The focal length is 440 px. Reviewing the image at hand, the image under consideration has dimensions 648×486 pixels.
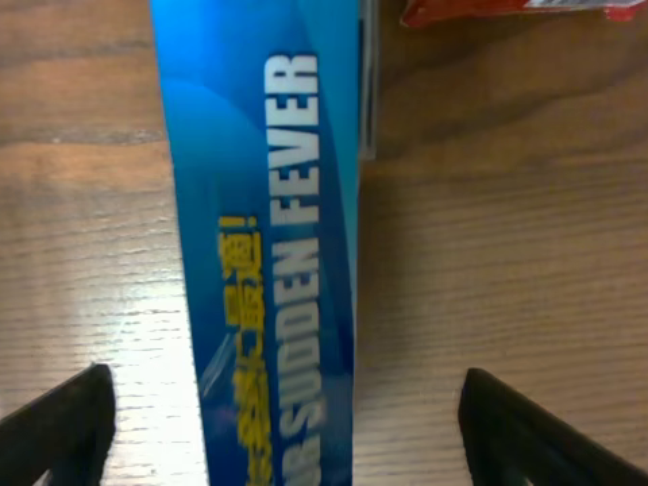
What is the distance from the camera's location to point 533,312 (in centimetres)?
17.0

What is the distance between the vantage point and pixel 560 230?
163mm

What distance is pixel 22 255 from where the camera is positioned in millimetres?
154

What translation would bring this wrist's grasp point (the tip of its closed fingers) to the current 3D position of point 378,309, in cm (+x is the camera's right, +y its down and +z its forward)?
(2.8, -1.0, 7.2)

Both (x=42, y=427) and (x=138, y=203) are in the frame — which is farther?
(x=138, y=203)

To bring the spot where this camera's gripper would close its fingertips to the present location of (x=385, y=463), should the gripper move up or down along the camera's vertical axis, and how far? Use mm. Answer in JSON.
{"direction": "down", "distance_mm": 57}

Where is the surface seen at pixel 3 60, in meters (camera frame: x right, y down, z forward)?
(-0.108, -0.062, 0.137)

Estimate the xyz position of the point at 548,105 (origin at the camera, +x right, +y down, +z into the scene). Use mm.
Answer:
(74, -46, 152)

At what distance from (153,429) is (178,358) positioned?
0.035m

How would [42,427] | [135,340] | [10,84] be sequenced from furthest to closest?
1. [135,340]
2. [10,84]
3. [42,427]

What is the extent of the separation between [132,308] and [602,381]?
183 mm

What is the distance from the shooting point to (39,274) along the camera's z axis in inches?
6.14

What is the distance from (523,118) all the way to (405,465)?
0.141m

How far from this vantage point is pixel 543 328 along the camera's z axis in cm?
17.2

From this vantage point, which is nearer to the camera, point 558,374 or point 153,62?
point 153,62

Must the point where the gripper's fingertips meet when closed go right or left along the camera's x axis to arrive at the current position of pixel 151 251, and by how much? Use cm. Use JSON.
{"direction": "left", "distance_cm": 5.5}

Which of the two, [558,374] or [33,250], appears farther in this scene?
[558,374]

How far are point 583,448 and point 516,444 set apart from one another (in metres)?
0.012

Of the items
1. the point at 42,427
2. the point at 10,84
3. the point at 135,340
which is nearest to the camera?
the point at 42,427

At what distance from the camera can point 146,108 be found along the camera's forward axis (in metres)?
0.144

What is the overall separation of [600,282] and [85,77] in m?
0.196

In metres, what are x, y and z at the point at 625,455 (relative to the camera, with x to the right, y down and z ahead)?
(0.121, 0.086, 0.187)

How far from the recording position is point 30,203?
14.9cm

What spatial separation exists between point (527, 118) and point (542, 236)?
42 mm

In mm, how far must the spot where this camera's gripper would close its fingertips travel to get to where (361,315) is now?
76

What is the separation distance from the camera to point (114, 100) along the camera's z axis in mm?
143

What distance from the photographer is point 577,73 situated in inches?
5.89
